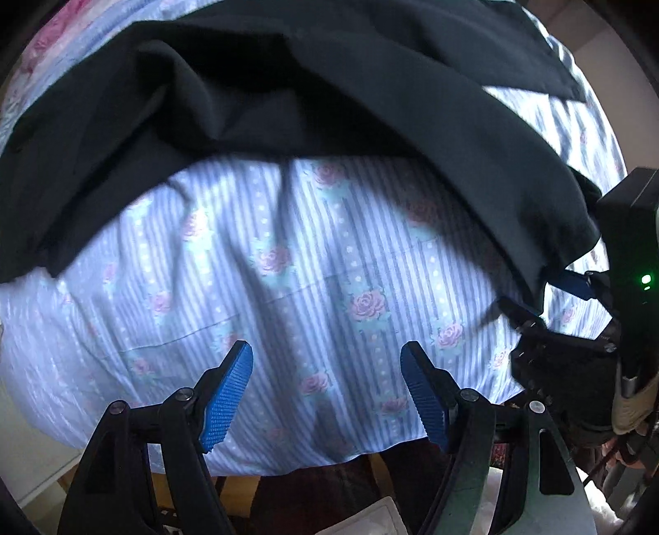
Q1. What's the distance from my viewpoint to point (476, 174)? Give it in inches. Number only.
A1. 5.7

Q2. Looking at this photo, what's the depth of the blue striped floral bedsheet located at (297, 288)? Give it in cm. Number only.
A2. 16.6

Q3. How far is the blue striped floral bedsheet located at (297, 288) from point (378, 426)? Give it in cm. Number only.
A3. 14.5

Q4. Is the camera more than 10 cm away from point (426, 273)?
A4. Yes

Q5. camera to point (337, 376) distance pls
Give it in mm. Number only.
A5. 179

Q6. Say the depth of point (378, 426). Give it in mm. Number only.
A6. 195

